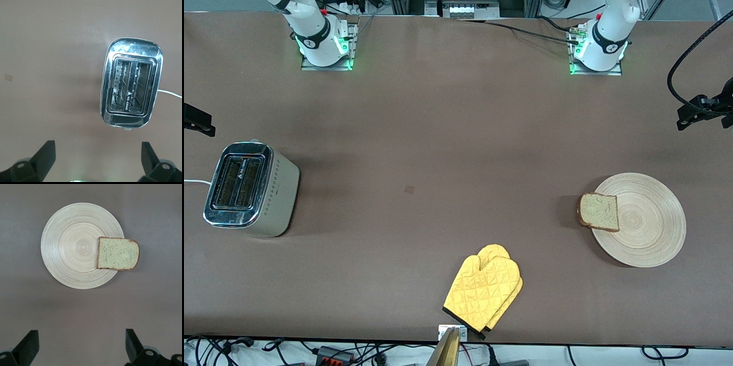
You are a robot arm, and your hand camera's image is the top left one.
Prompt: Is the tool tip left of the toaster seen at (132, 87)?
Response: yes

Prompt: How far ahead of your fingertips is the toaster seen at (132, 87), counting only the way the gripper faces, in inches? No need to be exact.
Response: 10 in

